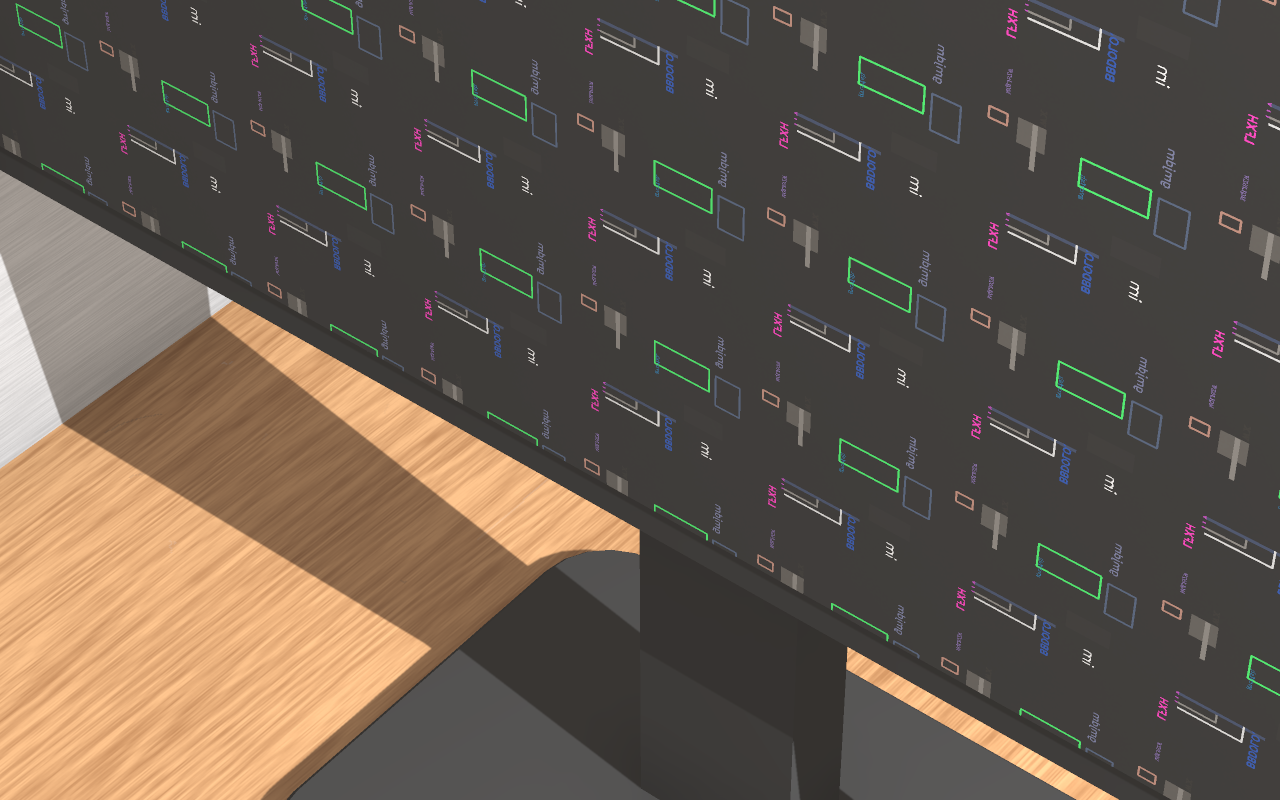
Camera-to-spot at pixel (930, 546) range? Answer: ~831 mm
What is the distance between the camera and the spot at pixel (160, 273)? Answer: ~1143 mm
440 mm: is the spot at pixel (1091, 791) farther than that from the camera? (Y/N) Answer: Y
Estimate how far from the lens the spot at pixel (826, 440) is. Answer: ~835 mm
Determine whether the spot at pixel (37, 98) is located at a distance greater than 500 mm from the camera. (Y/N) Answer: Y
The spot at pixel (883, 777) is how far from the camera? Answer: ~1005 mm
depth from camera for the spot at pixel (265, 107) Answer: ~914 mm
Using depth, how far is the spot at pixel (826, 440) from the spot at pixel (37, 98)? Answer: ~291 mm
